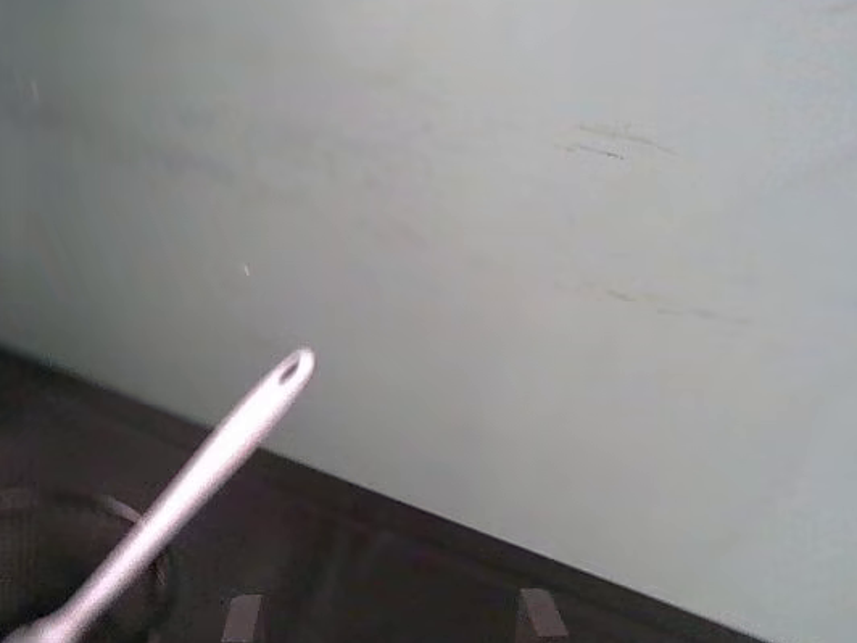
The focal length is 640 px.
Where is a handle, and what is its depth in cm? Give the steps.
Position in the image: (263, 406)
Edges: (63, 635), (311, 351)
Apparent size = √((311 − 63)² + (635 − 351)²) = 377 px
True size ≈ 14.0 cm
Distance from the camera = focal length × true size / apparent size = 640 × 14.0 / 377 = 23.8 cm
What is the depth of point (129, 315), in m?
0.86
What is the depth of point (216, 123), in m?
0.74
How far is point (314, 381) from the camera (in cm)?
81.2
